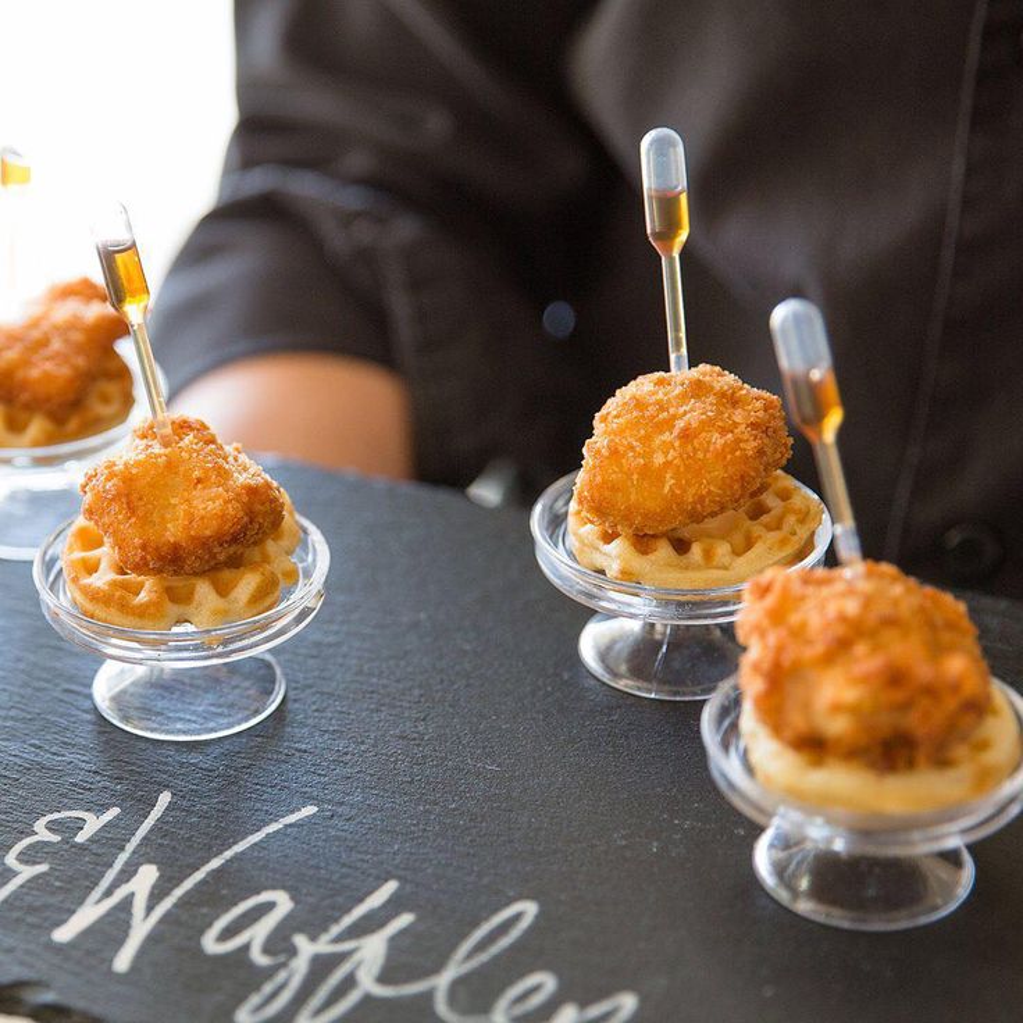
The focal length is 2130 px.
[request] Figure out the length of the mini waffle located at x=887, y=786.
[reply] It comes to about 50 mm.
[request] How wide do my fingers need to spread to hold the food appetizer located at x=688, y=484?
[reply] Close to 52 mm.
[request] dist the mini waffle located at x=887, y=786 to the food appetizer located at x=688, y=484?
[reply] That's roughly 97 mm.
